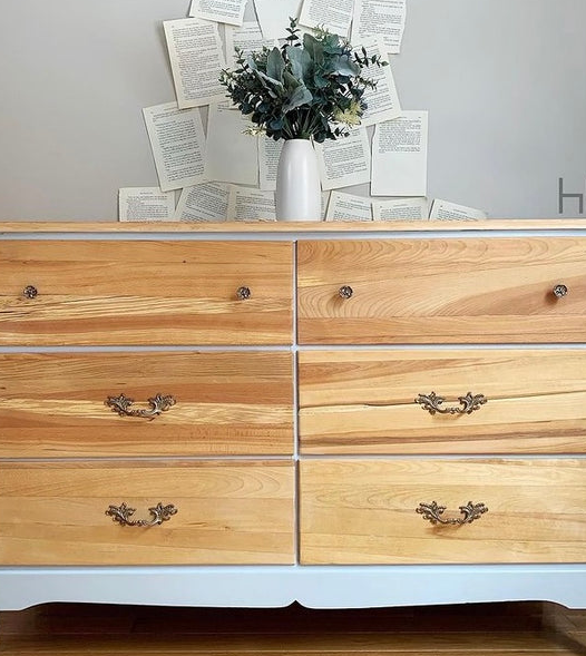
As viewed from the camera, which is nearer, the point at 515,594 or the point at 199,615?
the point at 515,594

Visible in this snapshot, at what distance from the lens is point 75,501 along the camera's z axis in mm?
1704

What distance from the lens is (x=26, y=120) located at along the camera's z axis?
2.21 meters

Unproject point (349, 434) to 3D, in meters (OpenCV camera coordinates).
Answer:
(0.11, 0.20, 1.69)

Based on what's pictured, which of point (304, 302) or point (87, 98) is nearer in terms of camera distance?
point (304, 302)

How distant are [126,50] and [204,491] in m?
1.14

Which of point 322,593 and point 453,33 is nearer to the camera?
point 322,593

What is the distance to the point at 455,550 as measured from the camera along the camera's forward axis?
171cm

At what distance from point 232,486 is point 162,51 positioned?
1123 mm

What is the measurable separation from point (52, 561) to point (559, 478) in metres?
0.98

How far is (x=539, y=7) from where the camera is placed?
7.17 feet

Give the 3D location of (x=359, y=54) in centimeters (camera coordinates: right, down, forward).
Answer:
(16, -68, 219)

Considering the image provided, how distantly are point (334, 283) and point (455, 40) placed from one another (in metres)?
0.88

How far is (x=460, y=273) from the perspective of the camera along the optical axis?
5.49 ft

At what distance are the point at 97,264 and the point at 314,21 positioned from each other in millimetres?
928

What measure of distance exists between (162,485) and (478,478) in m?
0.60

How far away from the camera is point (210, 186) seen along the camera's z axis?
7.26 ft

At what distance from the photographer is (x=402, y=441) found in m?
1.70

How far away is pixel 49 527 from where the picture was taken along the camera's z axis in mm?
1709

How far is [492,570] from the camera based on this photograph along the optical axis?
5.62ft

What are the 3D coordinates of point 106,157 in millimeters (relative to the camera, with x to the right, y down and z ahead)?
(-465, -425, 2211)
